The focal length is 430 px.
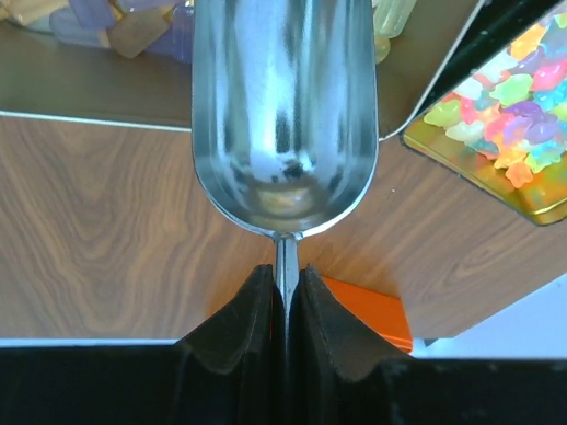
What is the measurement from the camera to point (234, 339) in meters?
0.081

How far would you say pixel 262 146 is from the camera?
0.120 metres

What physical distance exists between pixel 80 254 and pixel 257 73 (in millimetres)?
298

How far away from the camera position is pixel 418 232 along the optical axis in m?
0.390

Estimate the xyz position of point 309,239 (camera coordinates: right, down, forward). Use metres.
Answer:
(0.023, 0.023, 0.377)

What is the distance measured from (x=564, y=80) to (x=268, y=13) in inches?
8.27

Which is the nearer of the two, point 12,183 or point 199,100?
point 199,100

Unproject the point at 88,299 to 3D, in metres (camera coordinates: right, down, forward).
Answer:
(-0.193, 0.086, 0.426)

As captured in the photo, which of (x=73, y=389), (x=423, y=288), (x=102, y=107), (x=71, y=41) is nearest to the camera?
(x=73, y=389)

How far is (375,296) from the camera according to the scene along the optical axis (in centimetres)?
48.5

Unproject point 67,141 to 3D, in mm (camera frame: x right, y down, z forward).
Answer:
(-128, -42, 256)

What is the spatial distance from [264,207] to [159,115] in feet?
0.266

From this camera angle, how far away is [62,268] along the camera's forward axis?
373 mm

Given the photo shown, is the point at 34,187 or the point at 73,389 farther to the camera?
the point at 34,187

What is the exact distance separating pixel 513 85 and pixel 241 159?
192 mm

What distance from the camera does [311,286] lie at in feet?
0.377

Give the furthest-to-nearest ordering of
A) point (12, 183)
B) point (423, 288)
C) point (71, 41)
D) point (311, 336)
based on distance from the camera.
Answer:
point (423, 288) > point (12, 183) > point (71, 41) > point (311, 336)

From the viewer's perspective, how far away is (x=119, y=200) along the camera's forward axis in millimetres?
306

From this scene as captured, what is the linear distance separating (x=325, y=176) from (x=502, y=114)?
18.7cm

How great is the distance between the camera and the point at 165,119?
17.6 cm

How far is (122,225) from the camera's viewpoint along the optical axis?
13.00 inches

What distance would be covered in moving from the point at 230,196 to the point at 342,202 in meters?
0.032
